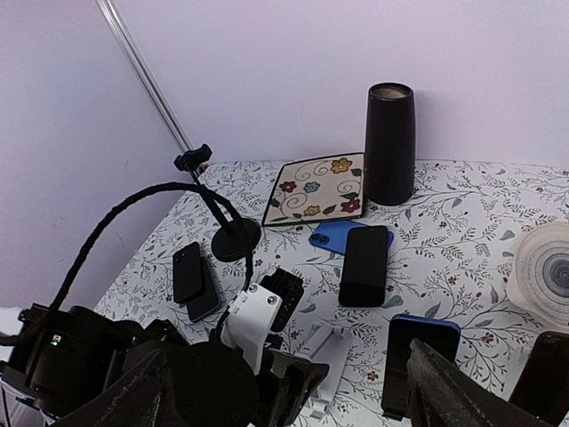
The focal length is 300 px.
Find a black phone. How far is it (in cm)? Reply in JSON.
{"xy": [362, 284], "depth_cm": 44.3}
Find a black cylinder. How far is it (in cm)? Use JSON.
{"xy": [389, 129], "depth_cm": 43.8}
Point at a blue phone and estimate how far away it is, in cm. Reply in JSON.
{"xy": [329, 236], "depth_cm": 54.5}
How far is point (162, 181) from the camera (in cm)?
90.3
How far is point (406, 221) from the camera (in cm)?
51.1
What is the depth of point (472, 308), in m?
0.352
